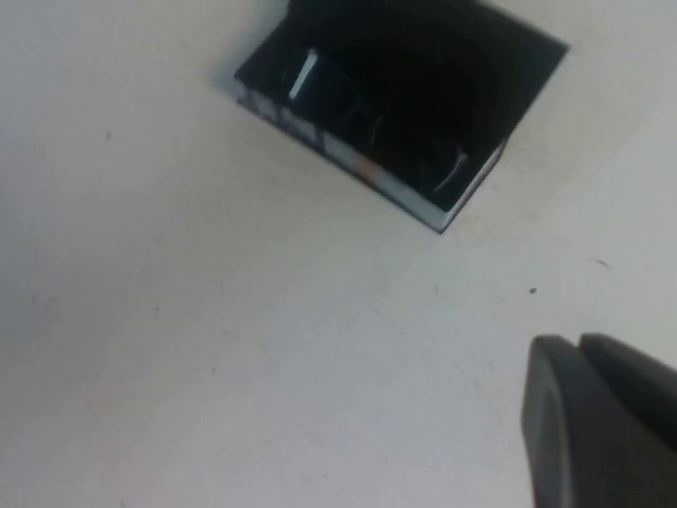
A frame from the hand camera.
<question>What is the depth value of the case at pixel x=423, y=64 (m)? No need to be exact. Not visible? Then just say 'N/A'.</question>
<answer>Roughly 0.41 m.</answer>
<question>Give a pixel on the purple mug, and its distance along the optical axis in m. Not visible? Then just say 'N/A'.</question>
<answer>N/A</answer>
